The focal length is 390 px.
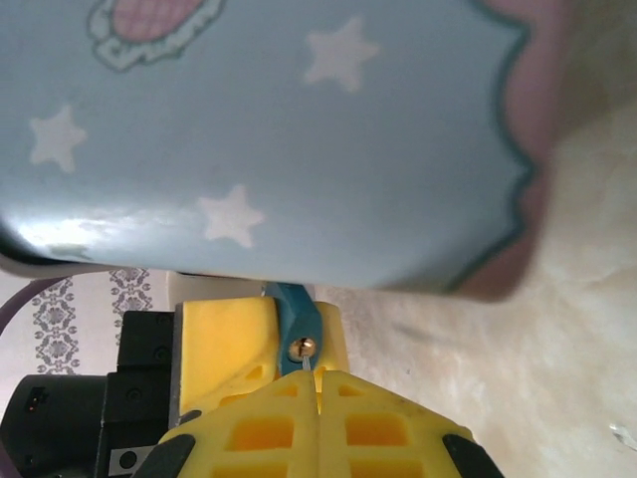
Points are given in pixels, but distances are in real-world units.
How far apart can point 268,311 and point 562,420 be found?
0.370ft

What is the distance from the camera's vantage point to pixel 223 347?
0.111 m

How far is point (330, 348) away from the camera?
11.5 cm

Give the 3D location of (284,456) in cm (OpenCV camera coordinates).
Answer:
(-0.5, 3.2, 5.9)

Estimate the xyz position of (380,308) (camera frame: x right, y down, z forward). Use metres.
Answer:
(0.053, 0.055, 0.335)

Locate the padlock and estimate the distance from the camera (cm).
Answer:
(293,318), 10.3 cm

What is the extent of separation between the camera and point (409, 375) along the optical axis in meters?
0.283

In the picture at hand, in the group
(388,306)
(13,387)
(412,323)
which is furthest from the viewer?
(13,387)

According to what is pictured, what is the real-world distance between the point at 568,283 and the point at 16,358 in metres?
0.858

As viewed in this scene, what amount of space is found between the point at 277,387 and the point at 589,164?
0.352 ft

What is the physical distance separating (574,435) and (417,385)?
0.471 ft

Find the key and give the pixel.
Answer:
(308, 362)

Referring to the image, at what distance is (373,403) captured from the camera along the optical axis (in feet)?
0.241

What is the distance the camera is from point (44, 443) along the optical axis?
7.47 inches

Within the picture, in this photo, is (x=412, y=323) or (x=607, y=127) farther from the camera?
(x=412, y=323)

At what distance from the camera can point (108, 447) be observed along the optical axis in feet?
0.486

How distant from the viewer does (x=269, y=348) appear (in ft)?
0.351

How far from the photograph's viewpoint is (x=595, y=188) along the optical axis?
0.112 metres

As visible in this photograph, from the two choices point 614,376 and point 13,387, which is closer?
point 614,376
